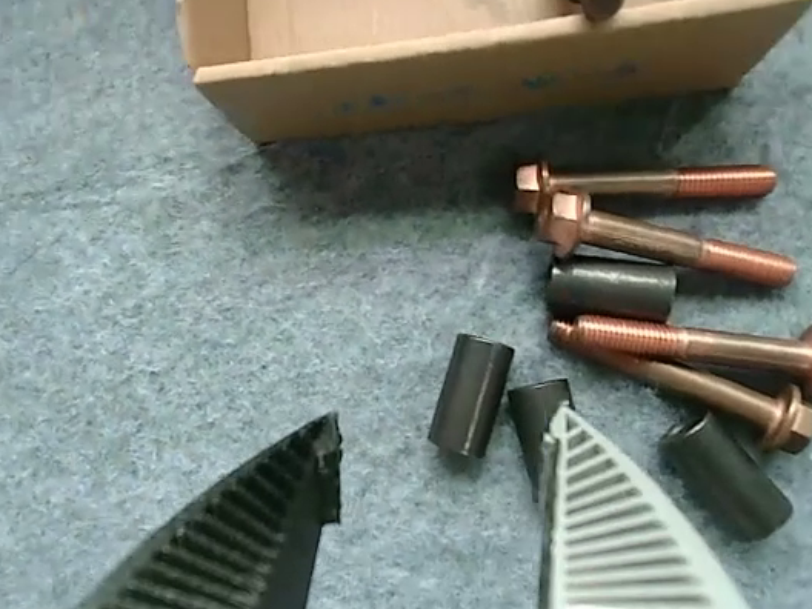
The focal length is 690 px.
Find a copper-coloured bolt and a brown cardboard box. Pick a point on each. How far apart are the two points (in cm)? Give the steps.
Copper-coloured bolt: at (568, 223), depth: about 18.7 cm
Brown cardboard box: at (466, 49), depth: about 17.0 cm
Offset across the image: about 4.9 cm
Depth offset = 18.7 - 17.0 = 1.7 cm
Total distance = sqrt(offset across the image^2 + depth offset^2) = sqrt(4.9^2 + 1.7^2) = 5.2 cm
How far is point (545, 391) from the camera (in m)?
0.197
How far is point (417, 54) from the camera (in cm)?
17.1
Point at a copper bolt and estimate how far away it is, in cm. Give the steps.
Position in the image: (746, 180)
Opposite edges: (517, 189), (772, 170)
Apparent size = sqrt((772 - 517)^2 + (189 - 170)^2) = 256 px
Physical size: about 7.2 cm
Depth = focal length * physical size / apparent size = 690 * 7.2 / 256 = 19.4 cm
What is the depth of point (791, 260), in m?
0.198
